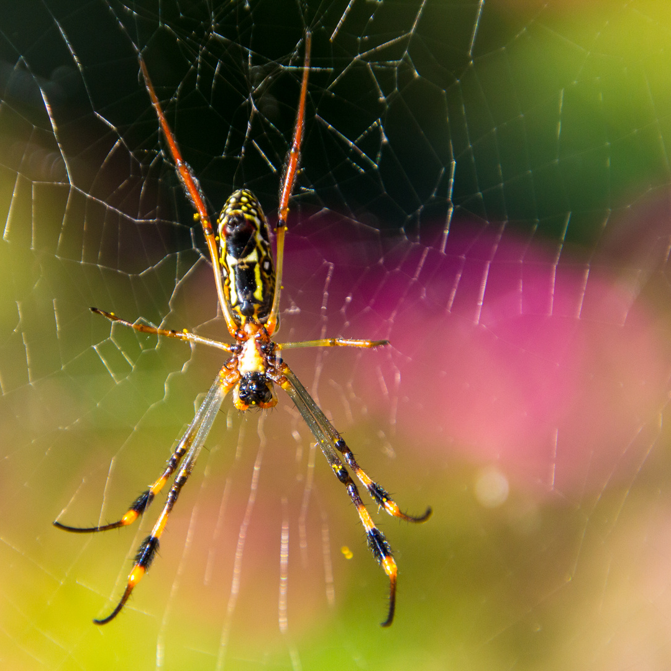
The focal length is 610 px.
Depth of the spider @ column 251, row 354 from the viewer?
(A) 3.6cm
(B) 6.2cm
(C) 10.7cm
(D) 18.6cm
(C)
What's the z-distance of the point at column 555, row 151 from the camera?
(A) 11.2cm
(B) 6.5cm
(A)
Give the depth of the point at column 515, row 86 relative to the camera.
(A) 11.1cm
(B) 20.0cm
(A)
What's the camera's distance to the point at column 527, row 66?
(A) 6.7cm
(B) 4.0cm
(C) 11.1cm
(C)
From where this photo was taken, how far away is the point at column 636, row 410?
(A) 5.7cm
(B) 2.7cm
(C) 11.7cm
(C)
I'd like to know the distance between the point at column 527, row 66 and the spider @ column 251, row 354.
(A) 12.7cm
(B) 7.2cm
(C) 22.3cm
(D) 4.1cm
(B)
